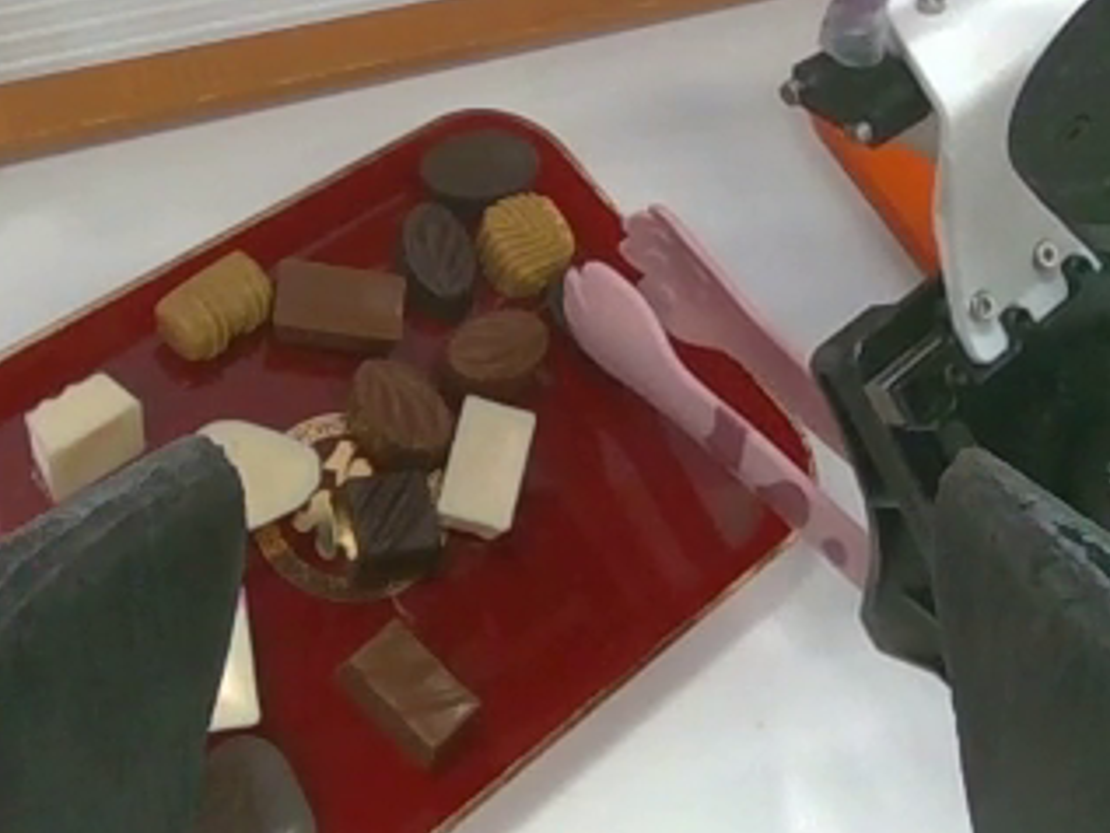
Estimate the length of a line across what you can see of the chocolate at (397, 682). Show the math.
Actual span ≈ 3.3 cm
Edge pixels: (361, 646), (453, 738)
Apparent span = √((453 - 361)² + (738 - 646)²) = 130 px
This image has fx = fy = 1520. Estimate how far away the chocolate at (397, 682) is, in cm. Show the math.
Distance = focal length × actual span / apparent span = 1520 × 3.3 / 130 = 38.6 cm
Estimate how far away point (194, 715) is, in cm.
13.4
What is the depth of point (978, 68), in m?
0.281
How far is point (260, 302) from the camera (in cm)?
42.4
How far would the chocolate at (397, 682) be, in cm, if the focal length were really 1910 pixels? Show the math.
Distance = focal length × actual span / apparent span = 1910 × 3.3 / 130 = 48.5 cm
